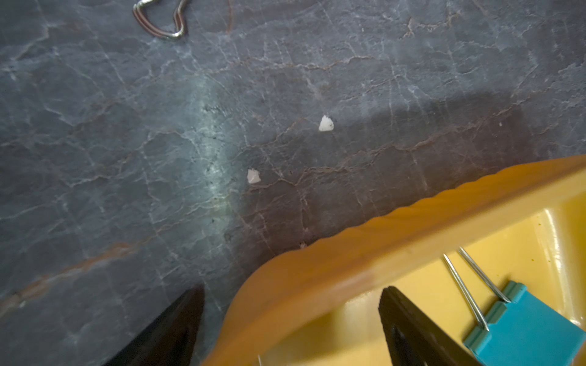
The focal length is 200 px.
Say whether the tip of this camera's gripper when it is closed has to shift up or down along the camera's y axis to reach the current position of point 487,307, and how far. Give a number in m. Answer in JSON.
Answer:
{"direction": "down", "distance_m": 0.025}

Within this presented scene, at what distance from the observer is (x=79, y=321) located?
8.9 cm

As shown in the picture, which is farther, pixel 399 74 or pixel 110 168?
pixel 399 74

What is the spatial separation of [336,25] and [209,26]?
2.74 inches

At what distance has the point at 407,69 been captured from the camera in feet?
0.417

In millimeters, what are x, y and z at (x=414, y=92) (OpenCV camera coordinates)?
(77, -52, 128)

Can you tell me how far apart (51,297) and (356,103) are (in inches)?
6.65

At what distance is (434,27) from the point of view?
132mm

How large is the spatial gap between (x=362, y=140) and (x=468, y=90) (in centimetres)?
8.6

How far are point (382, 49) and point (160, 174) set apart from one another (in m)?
0.140

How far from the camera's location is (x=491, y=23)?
142mm

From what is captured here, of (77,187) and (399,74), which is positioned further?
(399,74)

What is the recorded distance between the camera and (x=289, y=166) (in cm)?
11.0

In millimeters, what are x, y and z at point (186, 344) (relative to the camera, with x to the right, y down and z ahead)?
(-42, 62, 83)

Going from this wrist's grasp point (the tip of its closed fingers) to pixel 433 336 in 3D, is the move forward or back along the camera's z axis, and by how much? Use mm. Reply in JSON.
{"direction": "back", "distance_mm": 31}

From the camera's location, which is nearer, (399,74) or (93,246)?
(93,246)

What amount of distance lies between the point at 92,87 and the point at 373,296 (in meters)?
0.170

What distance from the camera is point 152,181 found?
97 millimetres

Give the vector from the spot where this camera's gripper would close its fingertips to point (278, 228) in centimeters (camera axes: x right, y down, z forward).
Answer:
(-0.7, -2.7, 1.3)

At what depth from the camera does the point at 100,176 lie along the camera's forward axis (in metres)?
0.092

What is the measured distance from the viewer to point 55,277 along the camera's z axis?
8.8 cm

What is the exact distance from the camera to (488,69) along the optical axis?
140mm

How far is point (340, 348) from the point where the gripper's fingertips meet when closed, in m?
0.045

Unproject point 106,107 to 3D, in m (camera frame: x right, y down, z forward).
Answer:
(-0.084, -0.031, 0.094)

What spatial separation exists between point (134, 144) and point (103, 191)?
24 millimetres
